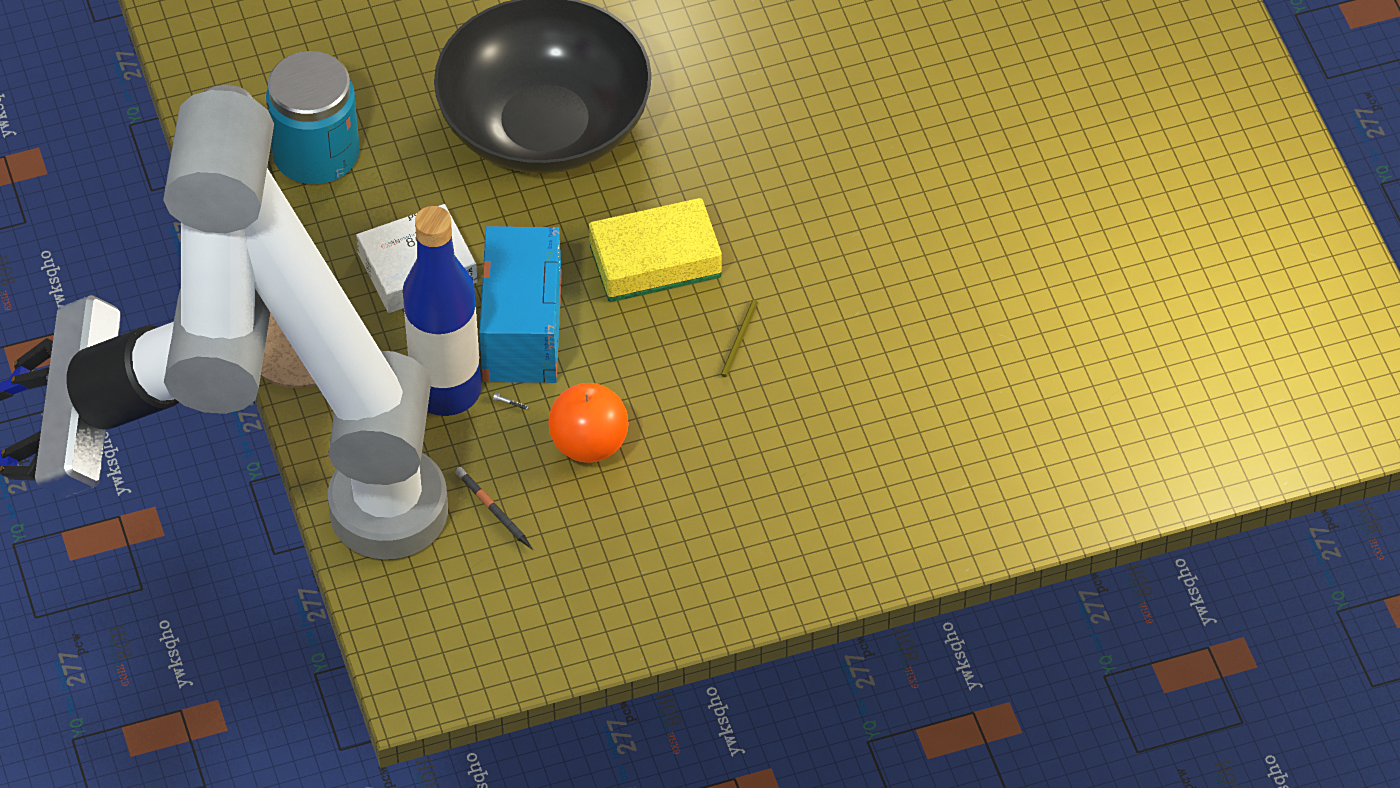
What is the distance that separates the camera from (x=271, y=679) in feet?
18.290

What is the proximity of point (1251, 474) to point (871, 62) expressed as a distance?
0.554m

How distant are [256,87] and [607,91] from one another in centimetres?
31.5

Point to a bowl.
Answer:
[542, 84]

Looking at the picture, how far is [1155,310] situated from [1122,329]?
3.6 centimetres

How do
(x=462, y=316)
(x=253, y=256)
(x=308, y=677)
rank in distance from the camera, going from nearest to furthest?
1. (x=253, y=256)
2. (x=462, y=316)
3. (x=308, y=677)

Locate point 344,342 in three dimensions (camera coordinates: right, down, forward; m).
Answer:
(-0.286, -0.041, 4.476)

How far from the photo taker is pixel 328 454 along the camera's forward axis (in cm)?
456.5

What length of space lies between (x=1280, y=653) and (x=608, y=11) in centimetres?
109.4

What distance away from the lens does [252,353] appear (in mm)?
4430

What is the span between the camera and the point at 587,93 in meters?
4.964

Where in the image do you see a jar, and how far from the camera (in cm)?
(312, 117), 483.5 cm

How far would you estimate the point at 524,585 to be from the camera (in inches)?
183.15

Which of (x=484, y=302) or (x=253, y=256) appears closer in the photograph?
(x=253, y=256)

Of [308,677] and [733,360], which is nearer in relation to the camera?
[733,360]

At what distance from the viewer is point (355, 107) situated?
16.012 feet

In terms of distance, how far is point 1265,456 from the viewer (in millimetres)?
4723

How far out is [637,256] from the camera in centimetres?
481.6

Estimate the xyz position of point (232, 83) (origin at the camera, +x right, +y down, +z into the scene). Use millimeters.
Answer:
(-418, -278, 4982)
